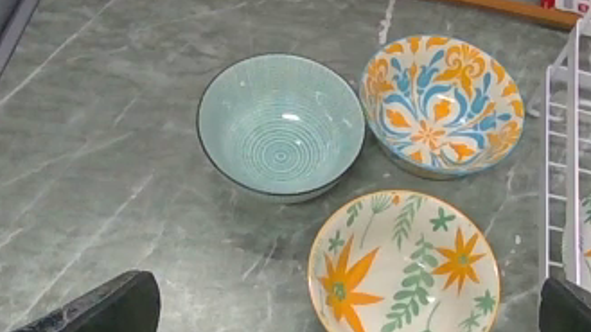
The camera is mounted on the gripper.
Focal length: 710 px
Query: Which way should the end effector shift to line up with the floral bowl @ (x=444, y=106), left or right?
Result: I'm going with right.
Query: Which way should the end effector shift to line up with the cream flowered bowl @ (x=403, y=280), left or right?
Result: I'm going with right.
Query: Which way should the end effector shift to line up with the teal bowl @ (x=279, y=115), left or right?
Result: I'm going with left.
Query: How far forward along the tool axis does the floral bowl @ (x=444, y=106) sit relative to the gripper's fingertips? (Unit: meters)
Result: It's 0.332 meters.
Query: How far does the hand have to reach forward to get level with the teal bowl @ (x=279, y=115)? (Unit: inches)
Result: 11.2 inches forward.
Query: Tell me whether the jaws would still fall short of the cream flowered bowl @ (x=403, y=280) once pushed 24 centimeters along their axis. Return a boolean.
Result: False
